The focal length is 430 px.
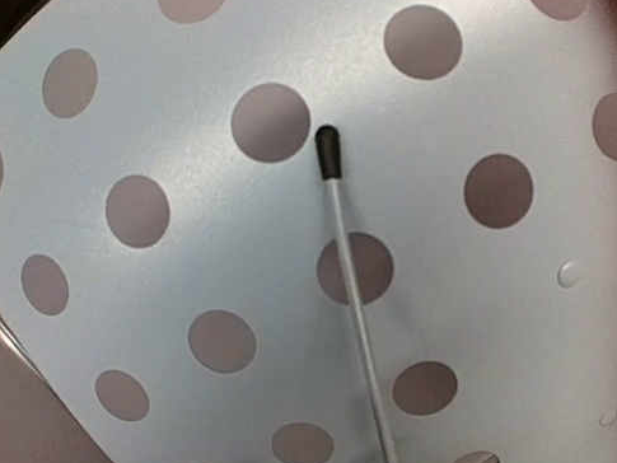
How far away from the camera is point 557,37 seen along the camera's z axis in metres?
0.094

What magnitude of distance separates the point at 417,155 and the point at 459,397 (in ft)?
0.240

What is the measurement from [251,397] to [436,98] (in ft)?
0.324

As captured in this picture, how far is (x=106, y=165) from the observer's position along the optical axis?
0.110 m

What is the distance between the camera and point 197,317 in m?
0.117

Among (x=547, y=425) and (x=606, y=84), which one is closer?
(x=606, y=84)

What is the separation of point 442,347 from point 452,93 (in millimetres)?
70

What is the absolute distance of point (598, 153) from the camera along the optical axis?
0.099m

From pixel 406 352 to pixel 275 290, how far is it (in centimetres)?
4.1

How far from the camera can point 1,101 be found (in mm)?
109

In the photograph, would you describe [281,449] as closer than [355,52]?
No

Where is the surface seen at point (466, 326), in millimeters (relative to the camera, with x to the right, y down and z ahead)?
(44, 26, 112)

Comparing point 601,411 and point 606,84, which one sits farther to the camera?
point 601,411

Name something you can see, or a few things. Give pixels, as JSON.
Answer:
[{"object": "thin wire page holder", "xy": [351, 270]}]

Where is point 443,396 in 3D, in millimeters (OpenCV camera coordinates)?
(40, 49, 118)

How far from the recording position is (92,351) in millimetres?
123

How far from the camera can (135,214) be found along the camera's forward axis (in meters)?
0.112

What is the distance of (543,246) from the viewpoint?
106 mm
